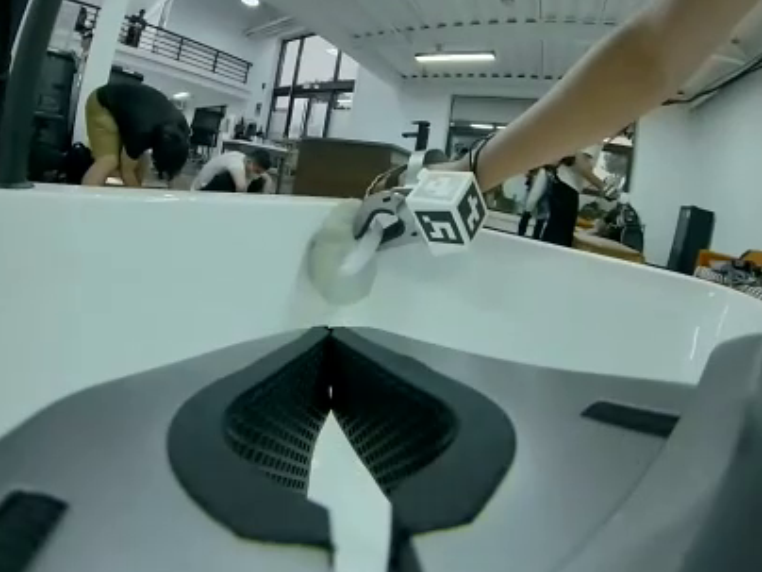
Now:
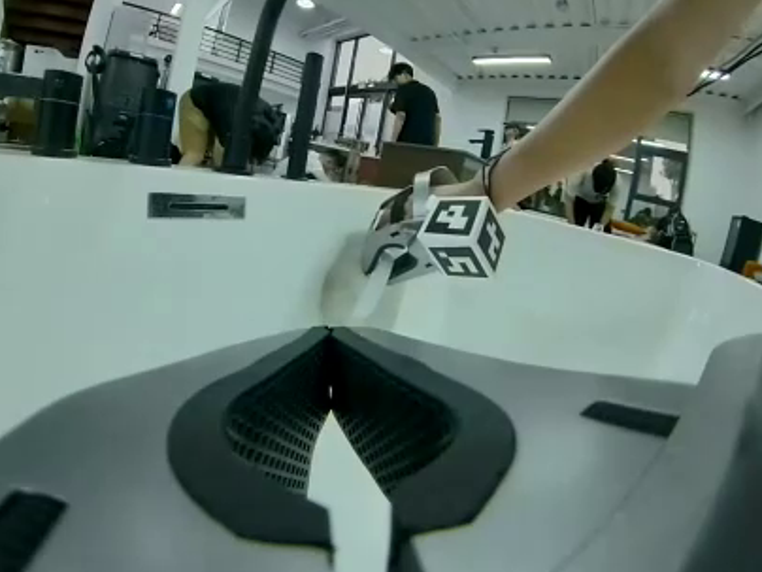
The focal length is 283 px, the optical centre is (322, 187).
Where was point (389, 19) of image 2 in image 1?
[331, 15]
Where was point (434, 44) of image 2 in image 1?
[377, 41]
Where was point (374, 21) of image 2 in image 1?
[315, 17]
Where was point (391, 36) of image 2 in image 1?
[334, 34]
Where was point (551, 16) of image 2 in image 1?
[496, 10]
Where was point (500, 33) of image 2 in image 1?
[444, 28]
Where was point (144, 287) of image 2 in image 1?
out of view
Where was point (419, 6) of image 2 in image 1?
[361, 0]
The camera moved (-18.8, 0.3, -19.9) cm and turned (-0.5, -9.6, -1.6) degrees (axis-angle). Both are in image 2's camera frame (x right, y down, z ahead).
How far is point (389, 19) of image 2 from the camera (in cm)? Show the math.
Match in image 1: (331, 15)
Lens distortion: too large to triangulate
Estimated depth ≈ 371.4 cm
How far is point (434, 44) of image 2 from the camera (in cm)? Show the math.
Match in image 1: (377, 41)
Lens distortion: too large to triangulate
Estimated depth ≈ 404.5 cm
